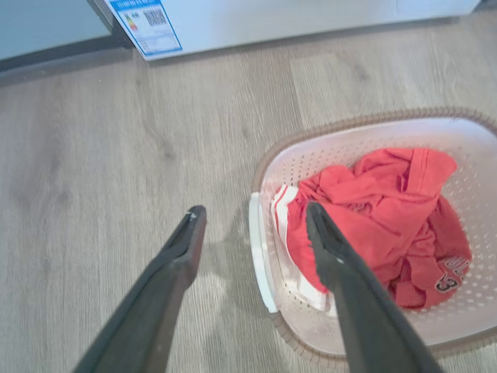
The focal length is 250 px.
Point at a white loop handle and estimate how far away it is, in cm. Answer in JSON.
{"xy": [259, 246], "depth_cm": 23.4}
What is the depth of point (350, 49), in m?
0.467
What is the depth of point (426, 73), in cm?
45.2
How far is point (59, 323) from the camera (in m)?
0.378
